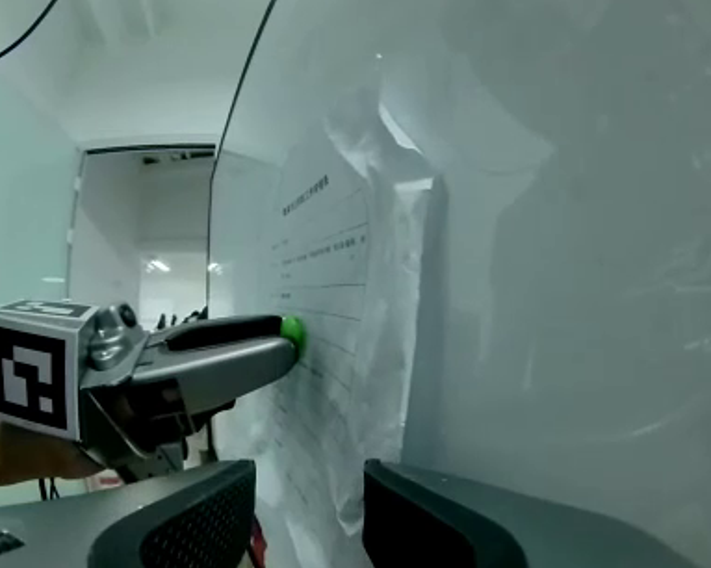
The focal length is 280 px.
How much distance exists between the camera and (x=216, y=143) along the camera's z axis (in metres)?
1.54

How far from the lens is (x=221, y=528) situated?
57 mm

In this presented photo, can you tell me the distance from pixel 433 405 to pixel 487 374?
0.02 metres

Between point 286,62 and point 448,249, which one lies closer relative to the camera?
point 448,249

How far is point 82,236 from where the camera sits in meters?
1.31

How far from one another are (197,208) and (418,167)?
344.1 centimetres

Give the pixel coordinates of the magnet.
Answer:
(294, 335)

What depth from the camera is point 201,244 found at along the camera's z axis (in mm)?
2876

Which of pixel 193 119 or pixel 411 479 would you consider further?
pixel 193 119

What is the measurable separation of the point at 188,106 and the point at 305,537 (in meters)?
2.15

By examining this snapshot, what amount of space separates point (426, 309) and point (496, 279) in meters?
0.03

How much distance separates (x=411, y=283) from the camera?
10.1 cm

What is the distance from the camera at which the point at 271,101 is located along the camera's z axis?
278 millimetres

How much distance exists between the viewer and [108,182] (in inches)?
66.32

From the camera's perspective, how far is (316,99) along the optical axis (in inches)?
7.09

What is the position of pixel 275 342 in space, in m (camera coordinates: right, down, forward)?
(-0.047, 0.035, 0.160)

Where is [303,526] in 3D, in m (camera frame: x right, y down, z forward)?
(-0.033, 0.178, 0.160)

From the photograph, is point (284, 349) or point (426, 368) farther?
point (284, 349)
